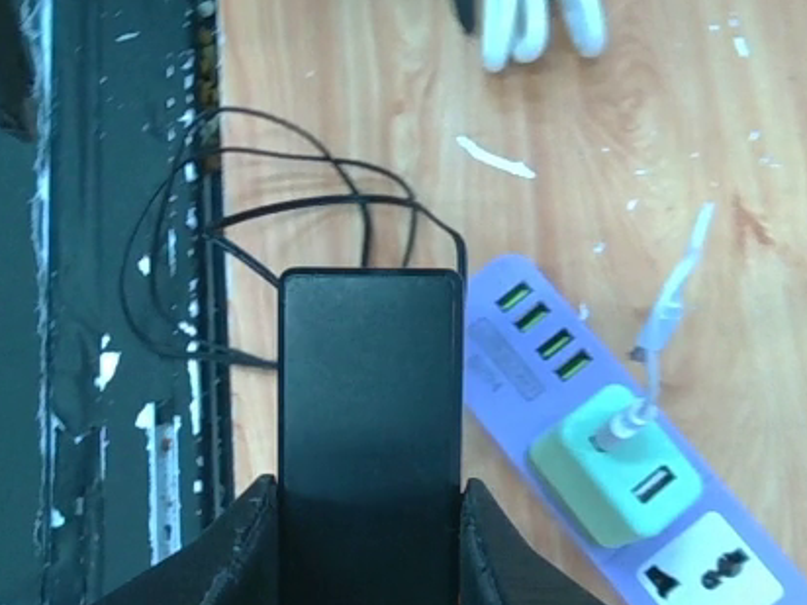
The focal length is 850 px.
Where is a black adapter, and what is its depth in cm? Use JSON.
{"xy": [369, 322], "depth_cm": 13.3}
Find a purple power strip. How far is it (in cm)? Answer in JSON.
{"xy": [520, 400], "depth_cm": 28.4}
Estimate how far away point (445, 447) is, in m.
0.133
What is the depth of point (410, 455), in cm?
13.3
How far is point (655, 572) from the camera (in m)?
0.269
